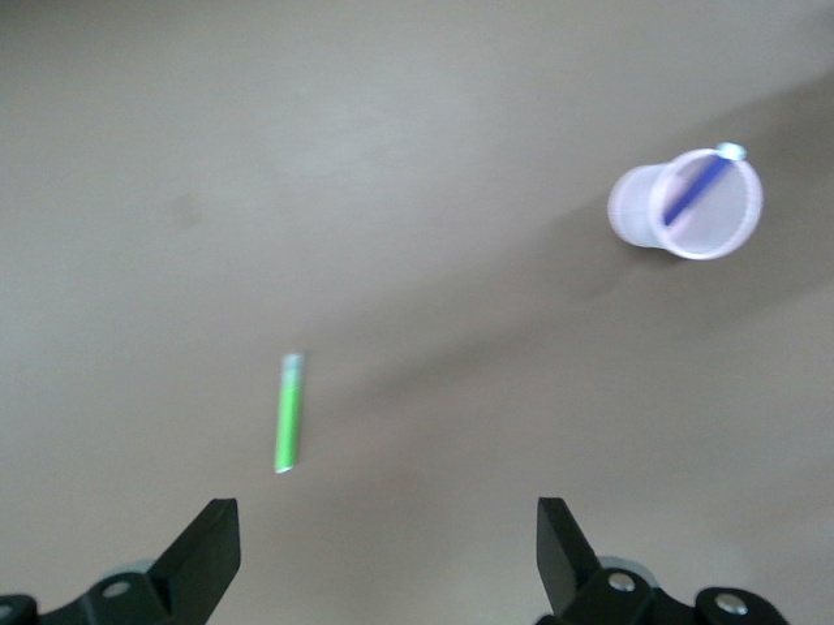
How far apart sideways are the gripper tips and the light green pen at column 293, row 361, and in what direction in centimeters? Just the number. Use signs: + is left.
12.4
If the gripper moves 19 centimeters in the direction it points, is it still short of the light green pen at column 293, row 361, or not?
yep
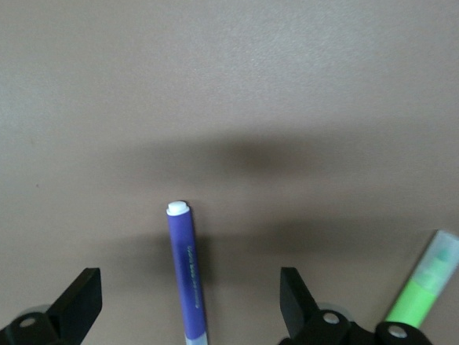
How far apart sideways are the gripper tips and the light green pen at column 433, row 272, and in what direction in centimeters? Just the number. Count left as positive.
-14.1
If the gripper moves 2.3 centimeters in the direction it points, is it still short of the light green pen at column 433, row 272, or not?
nope
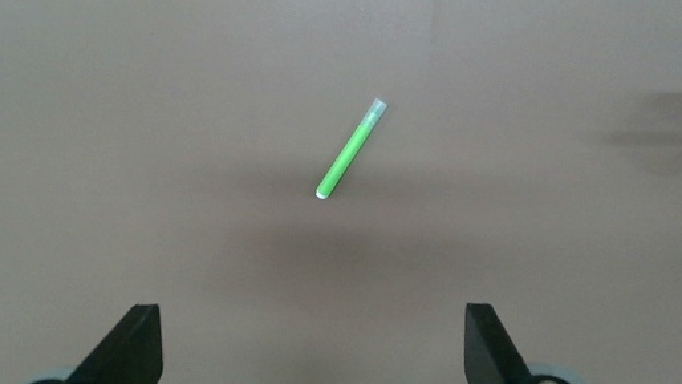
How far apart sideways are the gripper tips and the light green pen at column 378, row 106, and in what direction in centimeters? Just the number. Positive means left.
-4.6
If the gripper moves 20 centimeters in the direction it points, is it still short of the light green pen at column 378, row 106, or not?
yep
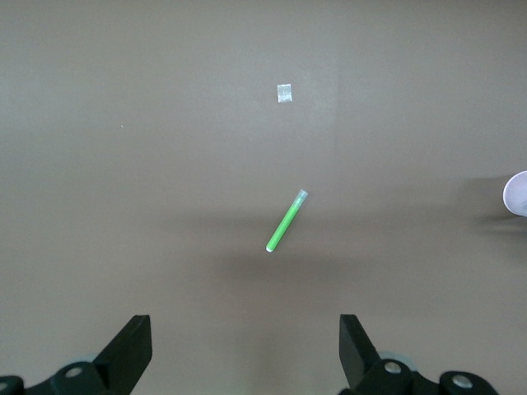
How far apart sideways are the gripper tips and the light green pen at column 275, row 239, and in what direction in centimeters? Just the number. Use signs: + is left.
-2.7
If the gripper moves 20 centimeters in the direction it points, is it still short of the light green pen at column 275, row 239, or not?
yep
